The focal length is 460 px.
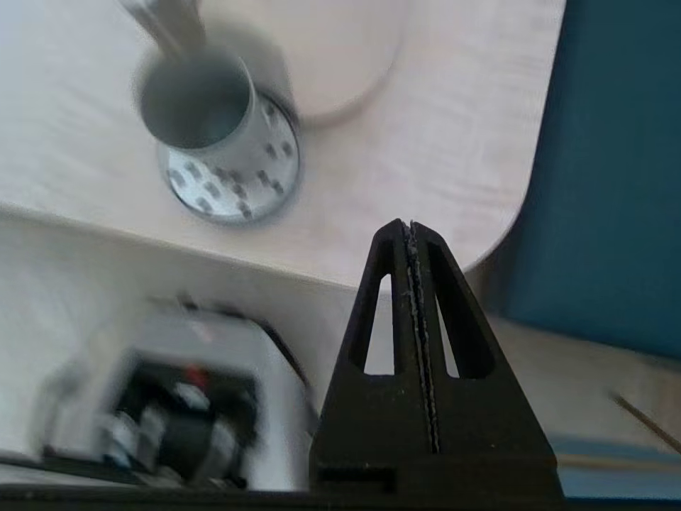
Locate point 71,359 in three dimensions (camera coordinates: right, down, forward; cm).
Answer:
(-69.7, 27.0, 121.2)

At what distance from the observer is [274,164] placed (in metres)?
0.421

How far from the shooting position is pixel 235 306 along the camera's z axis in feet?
3.953

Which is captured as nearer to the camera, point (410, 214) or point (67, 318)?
point (410, 214)

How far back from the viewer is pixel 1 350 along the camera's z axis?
1.220m

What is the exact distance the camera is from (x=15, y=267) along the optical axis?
1.233 metres

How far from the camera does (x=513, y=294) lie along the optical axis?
2.608 feet

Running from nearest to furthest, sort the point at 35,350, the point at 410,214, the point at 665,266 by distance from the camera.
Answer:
the point at 410,214
the point at 665,266
the point at 35,350

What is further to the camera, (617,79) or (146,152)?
(617,79)

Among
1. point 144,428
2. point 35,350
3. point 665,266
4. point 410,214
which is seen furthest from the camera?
point 35,350

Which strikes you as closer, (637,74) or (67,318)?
(637,74)

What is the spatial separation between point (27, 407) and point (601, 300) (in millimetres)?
1367

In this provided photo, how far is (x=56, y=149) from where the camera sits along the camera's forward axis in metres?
0.470

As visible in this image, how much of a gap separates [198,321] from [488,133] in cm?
74.2

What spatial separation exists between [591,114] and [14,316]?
56.16 inches

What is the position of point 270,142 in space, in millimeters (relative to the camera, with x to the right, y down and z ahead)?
(-62, -101, 413)

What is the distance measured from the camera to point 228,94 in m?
0.340

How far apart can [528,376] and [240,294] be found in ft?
2.554

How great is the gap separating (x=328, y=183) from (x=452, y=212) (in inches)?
5.11

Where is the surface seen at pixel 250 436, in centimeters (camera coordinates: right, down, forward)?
(-18.1, 36.5, 93.0)

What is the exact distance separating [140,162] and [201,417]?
2.051 feet

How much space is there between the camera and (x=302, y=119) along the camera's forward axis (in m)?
0.458

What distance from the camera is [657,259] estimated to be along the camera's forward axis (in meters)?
0.758
